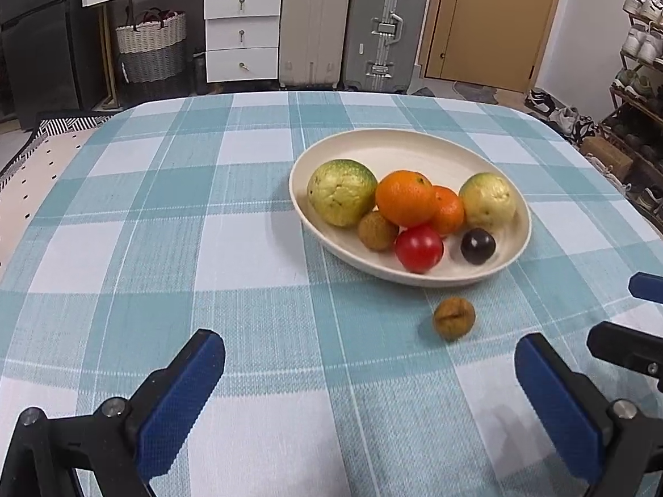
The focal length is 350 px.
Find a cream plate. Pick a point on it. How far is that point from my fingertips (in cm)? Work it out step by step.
Where the fingertips would meet: at (368, 324), depth: about 13.1 cm
Cream plate: at (383, 149), depth: about 38.5 cm
Ahead = object depth - fingertip depth = 38.5 - 13.1 = 25.4 cm
Right of the fingertips: about 1.6 cm
Down from the fingertips: about -12.9 cm
Distance = sqrt(ahead^2 + right^2 + down^2) = sqrt(25.4^2 + 1.6^2 + (-12.9)^2) = 28.5 cm
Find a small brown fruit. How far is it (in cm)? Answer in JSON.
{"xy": [456, 316], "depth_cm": 21.6}
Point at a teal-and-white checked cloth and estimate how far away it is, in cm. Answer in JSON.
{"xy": [348, 443], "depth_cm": 17.1}
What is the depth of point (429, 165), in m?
0.383
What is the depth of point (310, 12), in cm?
138.5
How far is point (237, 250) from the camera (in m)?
0.266
